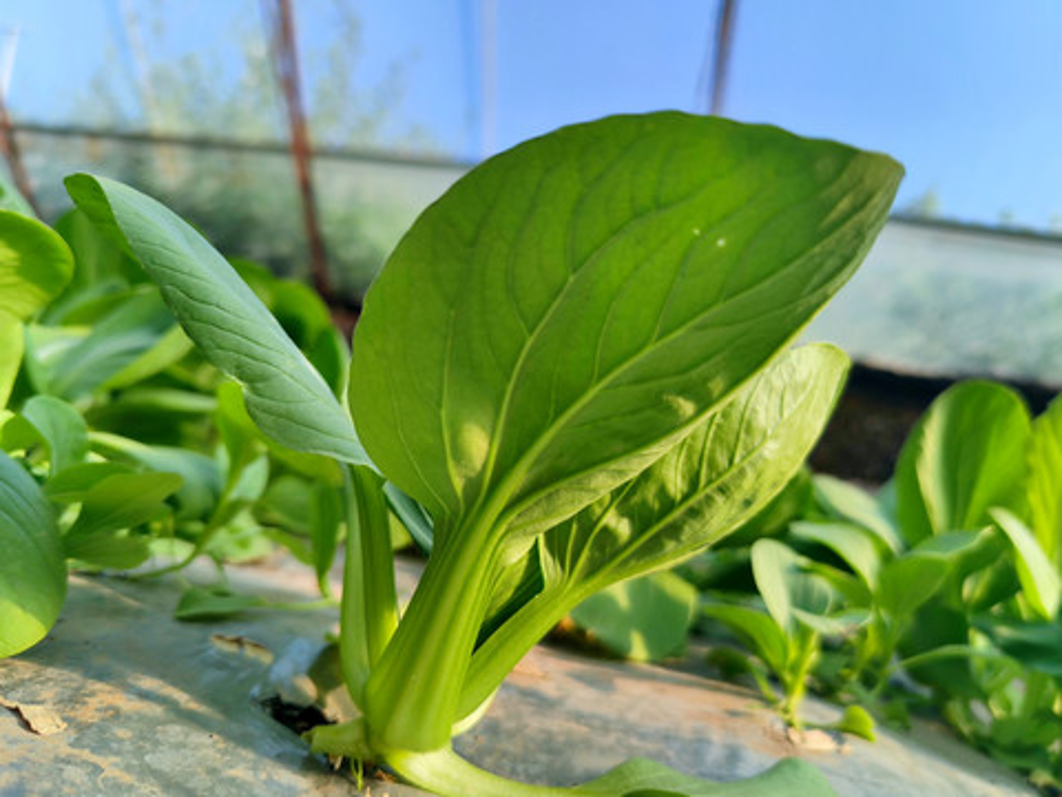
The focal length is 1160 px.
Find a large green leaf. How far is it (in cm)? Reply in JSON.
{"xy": [580, 344], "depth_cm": 23.9}
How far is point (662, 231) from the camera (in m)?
0.227
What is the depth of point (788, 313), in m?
0.231
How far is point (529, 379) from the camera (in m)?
0.246
